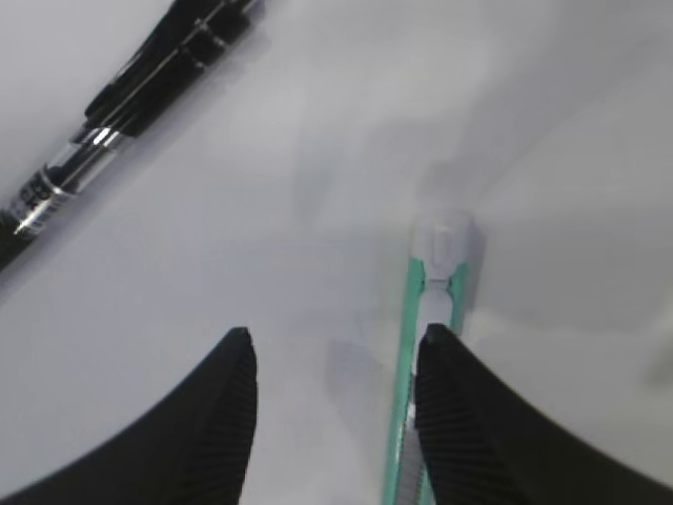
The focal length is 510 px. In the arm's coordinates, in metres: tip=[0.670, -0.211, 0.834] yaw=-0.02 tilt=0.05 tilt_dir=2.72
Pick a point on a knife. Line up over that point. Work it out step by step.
Knife: pixel (433, 276)
Spot straight below the gripper: (336, 277)
Gap right in the image: about 0.026 m
Gap up in the image: about 0.007 m
Image right, in the arm's axes = (cos(yaw), sin(yaw)) = (cos(-0.02), sin(-0.02)) = (1.000, -0.020)
Image up, in the arm's axes = (-sin(yaw), cos(yaw)) = (0.020, 1.000)
Move = gap right * image right + gap up * image up = 0.026 * (1.000, -0.020) + 0.007 * (0.020, 1.000) = (0.026, 0.006) m
New position = tip + move = (0.670, -0.211) + (0.026, 0.006) = (0.696, -0.205) m
Distance to move = sqrt(0.026^2 + 0.006^2) = 0.027 m
Lined up already (within 0.02 m)? 0.027 >= 0.02, so no
